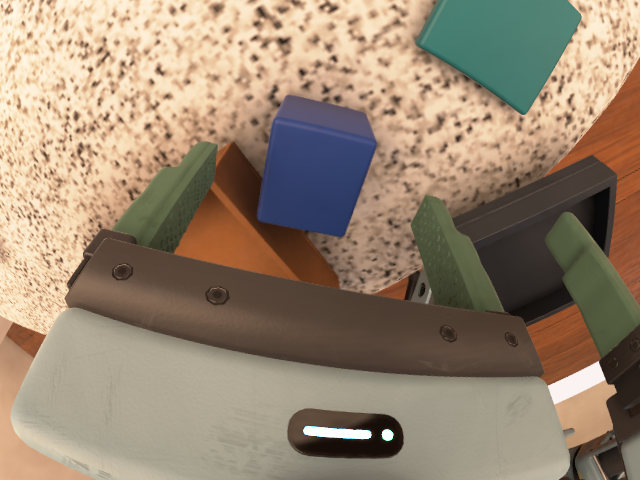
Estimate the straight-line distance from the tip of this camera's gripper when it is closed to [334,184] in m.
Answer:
0.009

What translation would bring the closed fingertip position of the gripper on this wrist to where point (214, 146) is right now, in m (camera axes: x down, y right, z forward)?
(-0.016, -0.047, -0.017)

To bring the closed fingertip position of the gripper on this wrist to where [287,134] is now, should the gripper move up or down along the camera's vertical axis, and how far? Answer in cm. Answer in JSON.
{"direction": "up", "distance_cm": 2.2}

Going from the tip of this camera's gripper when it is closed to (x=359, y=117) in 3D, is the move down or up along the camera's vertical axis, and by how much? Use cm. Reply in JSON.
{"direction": "up", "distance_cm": 4.1}

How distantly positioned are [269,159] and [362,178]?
0.046 meters

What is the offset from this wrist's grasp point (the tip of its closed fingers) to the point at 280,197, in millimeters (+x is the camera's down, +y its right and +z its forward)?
(4, -20, 11)

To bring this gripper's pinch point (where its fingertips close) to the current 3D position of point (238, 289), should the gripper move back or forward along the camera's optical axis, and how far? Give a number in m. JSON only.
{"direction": "back", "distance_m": 0.089}

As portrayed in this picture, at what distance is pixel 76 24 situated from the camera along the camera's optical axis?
13.2 cm

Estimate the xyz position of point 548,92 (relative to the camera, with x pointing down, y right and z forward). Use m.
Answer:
(-0.098, 0.152, 0.159)

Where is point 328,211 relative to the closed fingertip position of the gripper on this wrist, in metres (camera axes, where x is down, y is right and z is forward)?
(0.011, 0.004, 0.016)

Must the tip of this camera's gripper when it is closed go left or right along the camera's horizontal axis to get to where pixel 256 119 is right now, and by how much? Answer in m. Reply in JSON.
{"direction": "left", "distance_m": 0.039}

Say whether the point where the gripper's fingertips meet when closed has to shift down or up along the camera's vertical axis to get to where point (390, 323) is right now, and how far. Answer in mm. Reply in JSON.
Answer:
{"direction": "down", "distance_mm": 44}

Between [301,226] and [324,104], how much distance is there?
70mm

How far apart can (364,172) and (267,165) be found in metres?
0.047

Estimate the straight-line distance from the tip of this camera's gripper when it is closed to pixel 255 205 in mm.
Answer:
52

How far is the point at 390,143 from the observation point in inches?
7.57

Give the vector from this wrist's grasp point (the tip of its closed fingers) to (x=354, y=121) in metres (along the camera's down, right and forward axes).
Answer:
(-0.035, 0.017, 0.007)

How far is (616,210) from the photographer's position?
42.60 inches

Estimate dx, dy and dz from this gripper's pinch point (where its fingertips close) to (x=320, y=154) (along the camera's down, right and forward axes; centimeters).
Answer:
(-1.4, 0.0, -0.5)

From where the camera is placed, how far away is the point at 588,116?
16.5 cm
